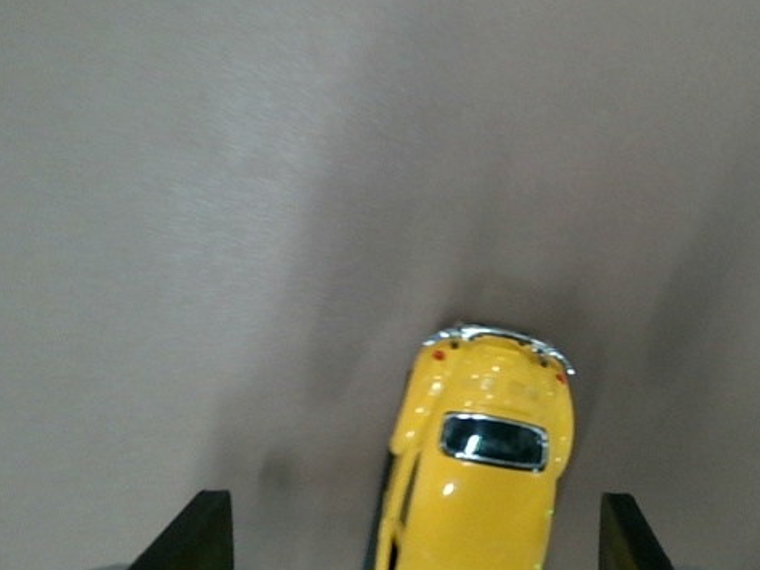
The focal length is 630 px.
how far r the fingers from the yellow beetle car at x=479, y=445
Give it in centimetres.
3.6 cm
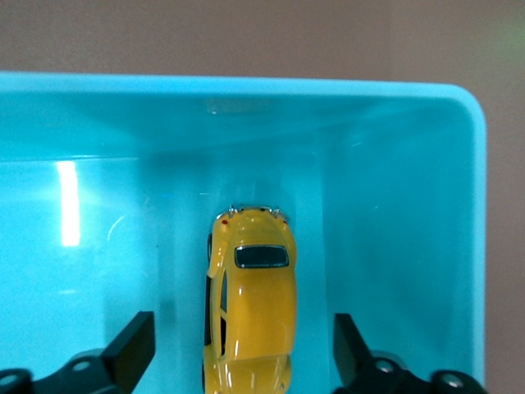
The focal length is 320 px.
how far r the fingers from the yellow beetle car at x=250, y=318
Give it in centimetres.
2.6 cm
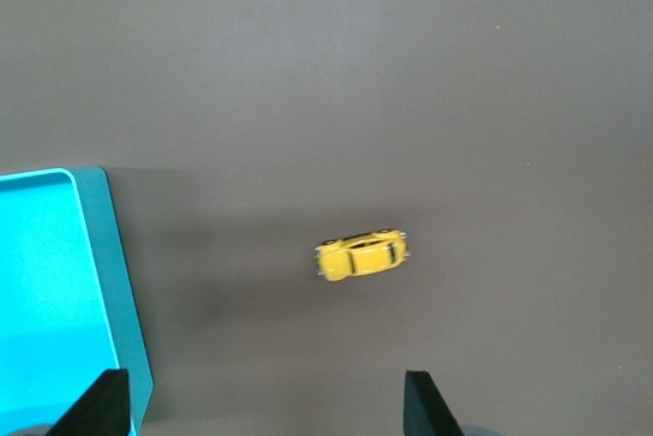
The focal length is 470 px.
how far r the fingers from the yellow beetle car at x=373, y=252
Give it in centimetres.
35.8 cm
